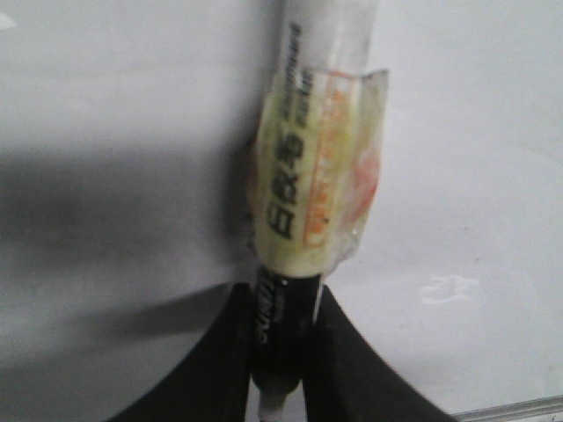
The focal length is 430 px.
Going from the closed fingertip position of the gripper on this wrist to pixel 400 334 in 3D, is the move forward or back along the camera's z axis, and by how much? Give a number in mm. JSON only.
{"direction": "forward", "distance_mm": 28}

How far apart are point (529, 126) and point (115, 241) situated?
0.108 metres

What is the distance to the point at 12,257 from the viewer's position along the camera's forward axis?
11.1 centimetres

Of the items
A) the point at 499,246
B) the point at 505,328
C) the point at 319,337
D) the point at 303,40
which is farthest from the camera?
the point at 505,328

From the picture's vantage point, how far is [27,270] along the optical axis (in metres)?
0.114

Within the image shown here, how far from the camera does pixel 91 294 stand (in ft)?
0.395

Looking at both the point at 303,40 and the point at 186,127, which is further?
the point at 186,127

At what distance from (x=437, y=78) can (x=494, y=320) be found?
0.298ft

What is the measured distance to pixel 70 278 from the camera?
117 mm

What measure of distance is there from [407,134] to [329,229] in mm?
40

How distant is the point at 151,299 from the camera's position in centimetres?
12.4

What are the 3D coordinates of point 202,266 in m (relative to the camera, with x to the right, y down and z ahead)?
(-0.022, 0.020, 0.120)

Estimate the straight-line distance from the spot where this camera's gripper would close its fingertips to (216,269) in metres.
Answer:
0.022

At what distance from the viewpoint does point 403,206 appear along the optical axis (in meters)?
0.117

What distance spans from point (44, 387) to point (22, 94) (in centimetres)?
9.6

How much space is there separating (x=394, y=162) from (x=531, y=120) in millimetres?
35

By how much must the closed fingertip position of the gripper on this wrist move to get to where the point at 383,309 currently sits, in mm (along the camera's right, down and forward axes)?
(32, 3, 21)

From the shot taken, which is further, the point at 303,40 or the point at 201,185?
the point at 201,185

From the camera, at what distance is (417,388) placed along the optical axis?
0.162 metres

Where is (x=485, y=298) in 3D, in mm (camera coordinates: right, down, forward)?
(65, 34, 140)

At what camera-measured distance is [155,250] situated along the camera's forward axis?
115 mm

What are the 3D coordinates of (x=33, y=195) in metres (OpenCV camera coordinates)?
(-0.058, 0.001, 0.103)

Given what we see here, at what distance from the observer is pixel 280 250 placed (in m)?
0.082

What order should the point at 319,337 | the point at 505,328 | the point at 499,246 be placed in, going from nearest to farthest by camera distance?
the point at 319,337
the point at 499,246
the point at 505,328

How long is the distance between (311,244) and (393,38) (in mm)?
49

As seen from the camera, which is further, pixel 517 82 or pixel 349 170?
pixel 517 82

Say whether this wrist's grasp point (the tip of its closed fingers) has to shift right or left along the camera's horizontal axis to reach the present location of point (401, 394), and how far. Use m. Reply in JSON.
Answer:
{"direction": "right", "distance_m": 0.019}
